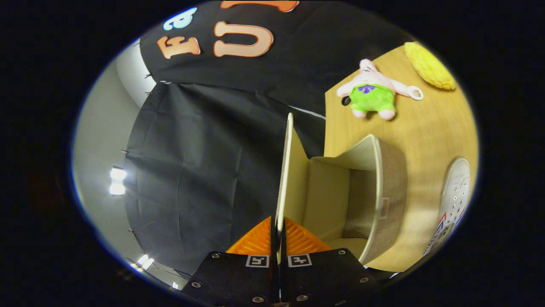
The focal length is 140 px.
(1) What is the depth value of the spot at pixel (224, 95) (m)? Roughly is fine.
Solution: 0.80 m
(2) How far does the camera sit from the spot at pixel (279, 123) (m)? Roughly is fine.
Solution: 0.84 m
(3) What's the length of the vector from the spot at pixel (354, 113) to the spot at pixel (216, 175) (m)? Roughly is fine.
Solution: 0.76 m
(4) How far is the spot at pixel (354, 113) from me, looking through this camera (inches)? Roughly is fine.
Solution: 13 in
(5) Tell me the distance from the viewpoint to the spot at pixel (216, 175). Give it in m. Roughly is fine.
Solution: 0.77 m
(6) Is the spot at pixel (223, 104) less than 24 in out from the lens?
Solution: No
